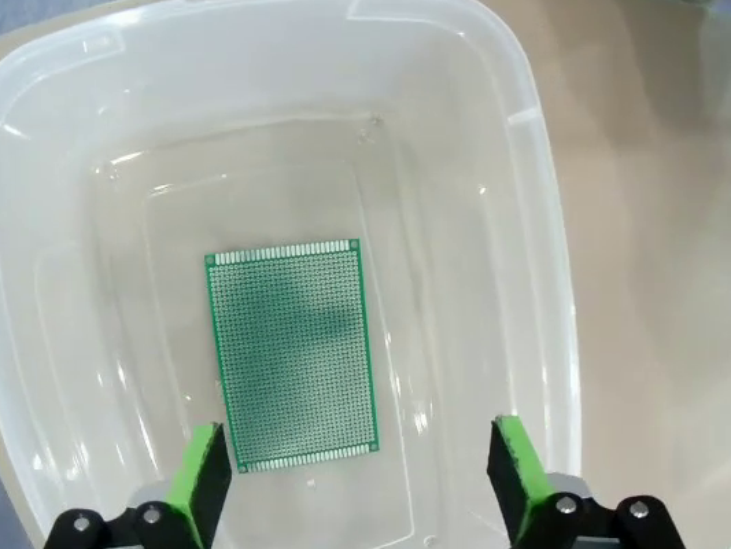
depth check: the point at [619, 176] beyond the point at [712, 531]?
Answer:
No
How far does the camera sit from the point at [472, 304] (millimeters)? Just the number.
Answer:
260
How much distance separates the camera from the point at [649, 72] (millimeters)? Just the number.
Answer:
310
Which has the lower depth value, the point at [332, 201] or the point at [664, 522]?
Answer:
point at [664, 522]
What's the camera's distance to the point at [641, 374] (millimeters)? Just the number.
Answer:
325
